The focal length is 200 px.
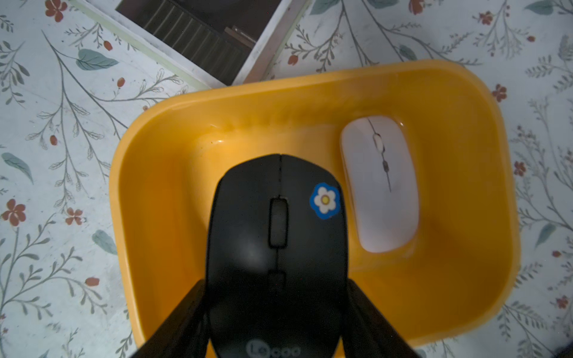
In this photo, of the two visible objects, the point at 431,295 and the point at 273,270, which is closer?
the point at 273,270

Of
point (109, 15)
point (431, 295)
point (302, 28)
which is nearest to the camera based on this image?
point (109, 15)

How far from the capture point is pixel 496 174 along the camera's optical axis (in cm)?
13.2

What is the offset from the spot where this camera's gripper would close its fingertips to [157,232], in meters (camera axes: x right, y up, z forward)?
(-0.086, 0.013, 0.047)

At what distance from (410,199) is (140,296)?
8.10 inches

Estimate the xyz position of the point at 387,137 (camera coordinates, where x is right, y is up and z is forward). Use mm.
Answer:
(90, 29, 166)

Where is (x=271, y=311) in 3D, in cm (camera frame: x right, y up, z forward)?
(-0.3, -4.4, 7.0)

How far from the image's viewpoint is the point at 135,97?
6.75 inches

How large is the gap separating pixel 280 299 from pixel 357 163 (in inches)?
4.96

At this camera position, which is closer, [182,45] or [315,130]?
[182,45]

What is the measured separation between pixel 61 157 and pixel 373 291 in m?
0.279

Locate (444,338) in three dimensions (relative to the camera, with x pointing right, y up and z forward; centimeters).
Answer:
(10.5, -9.6, 12.7)

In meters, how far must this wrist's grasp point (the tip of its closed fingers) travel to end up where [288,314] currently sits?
0.026

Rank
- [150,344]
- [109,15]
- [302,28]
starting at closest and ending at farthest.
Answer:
1. [150,344]
2. [109,15]
3. [302,28]

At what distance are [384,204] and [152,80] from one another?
0.724 ft

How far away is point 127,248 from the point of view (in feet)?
0.377

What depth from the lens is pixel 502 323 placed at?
0.203 m

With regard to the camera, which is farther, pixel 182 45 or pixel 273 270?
pixel 182 45

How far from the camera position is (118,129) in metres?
0.171

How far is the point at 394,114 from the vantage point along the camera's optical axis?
175mm

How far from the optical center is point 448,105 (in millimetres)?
143

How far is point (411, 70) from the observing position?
122 mm

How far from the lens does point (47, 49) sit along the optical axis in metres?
0.165

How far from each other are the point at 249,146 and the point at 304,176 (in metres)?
0.110

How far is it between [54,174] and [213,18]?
0.578 ft

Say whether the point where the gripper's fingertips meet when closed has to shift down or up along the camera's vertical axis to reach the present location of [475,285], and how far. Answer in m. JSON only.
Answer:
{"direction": "down", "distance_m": 0.021}

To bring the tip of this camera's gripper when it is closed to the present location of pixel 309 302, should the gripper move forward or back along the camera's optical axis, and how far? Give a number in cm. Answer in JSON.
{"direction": "back", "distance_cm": 2.5}
